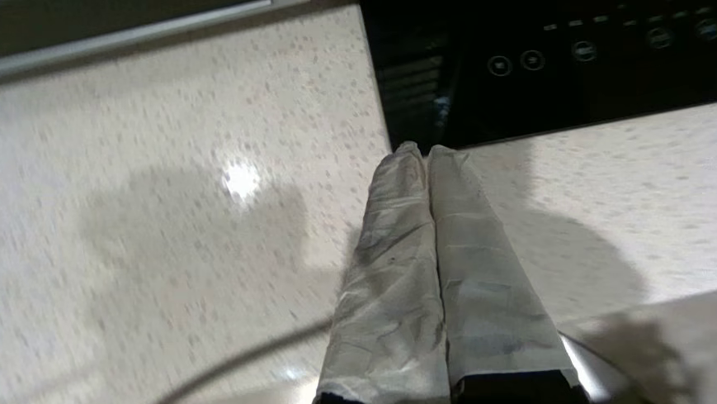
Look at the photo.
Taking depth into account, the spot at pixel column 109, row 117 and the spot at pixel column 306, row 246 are 125 mm apart.
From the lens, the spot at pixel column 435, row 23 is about 305 mm away.
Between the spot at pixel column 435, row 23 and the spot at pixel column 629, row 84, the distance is 115 mm.
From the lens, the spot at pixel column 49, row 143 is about 281 mm away.
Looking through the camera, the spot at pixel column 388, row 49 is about 299 mm away.
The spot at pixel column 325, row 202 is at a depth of 276 mm.
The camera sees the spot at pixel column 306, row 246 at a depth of 271 mm.
